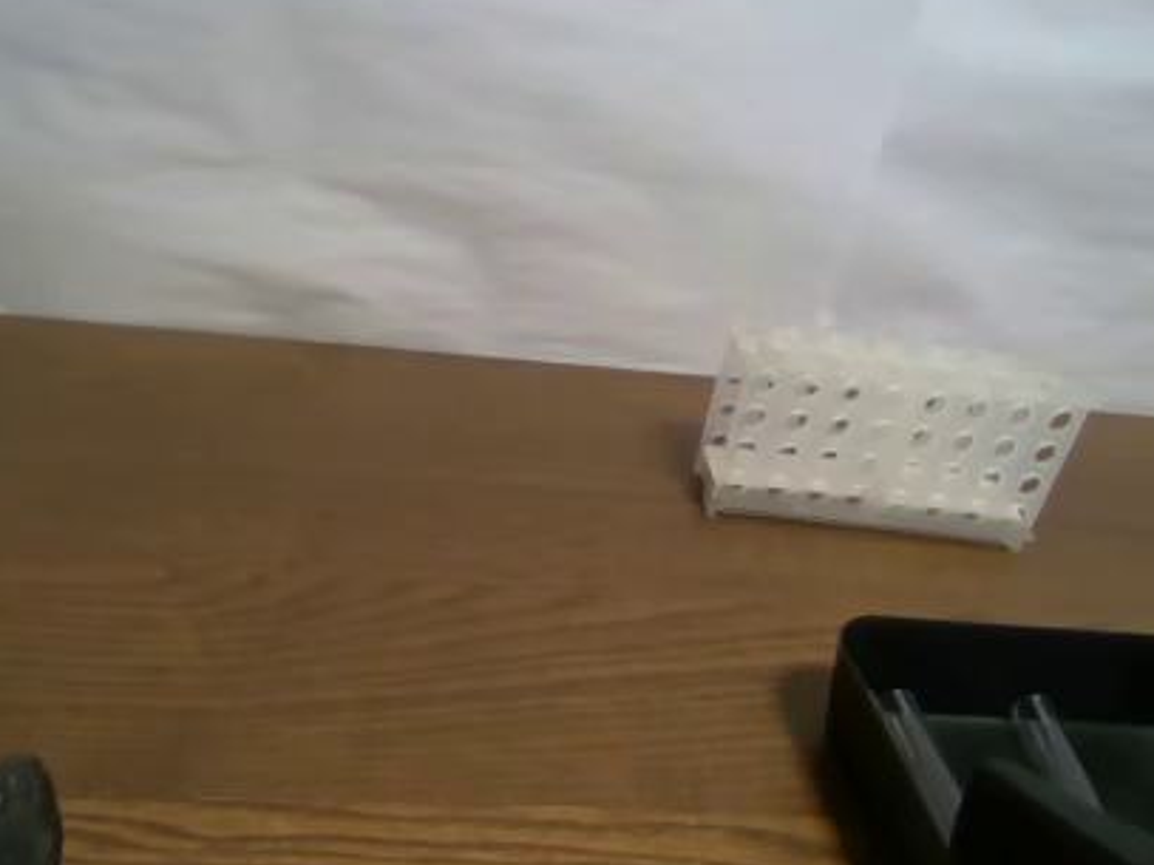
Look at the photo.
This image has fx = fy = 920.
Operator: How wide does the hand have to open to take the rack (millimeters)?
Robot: About 99mm.
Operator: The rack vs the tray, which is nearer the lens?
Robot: The tray.
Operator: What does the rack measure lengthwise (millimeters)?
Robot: About 191mm.
